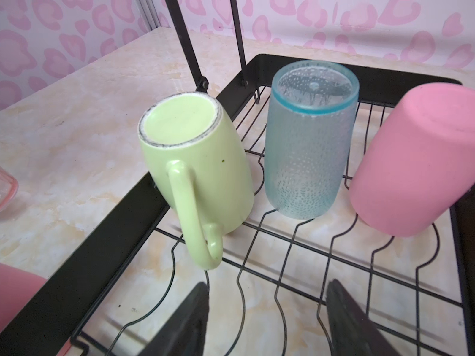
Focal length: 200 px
Assuming the camera doesn't move, which way should the dish rack located at 42,334 be pushed sideways so it sits in the horizontal centre of the image?
Answer:
right
Identify the direction, left or right, in which the frosted teal tumbler located at 311,115 must move to be horizontally centred in the picture.
Answer:
left
Based on this photo, does the end effector appear left of the pink tumbler located at 438,141? Answer yes or no.
Answer:
yes
Horizontal direction for moving the frosted teal tumbler located at 311,115 to the pale-green mug? (left/right)
Answer:
left
Advancing 4 cm: do the gripper fingertips stop short of the pale-green mug? Answer yes or no.
Answer:
yes
To be placed on the pale-green mug, does the dish rack located at 42,334 have to go down or up in the frame?
Answer:
up
